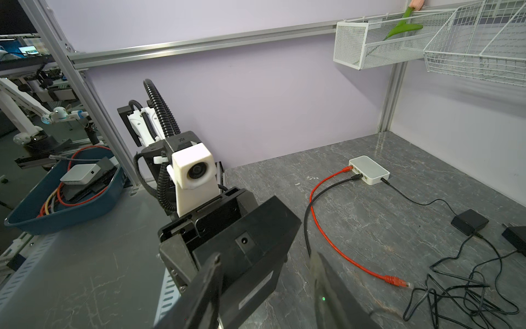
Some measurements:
To bring the tool in line with the box near (244, 250), nudge it left.
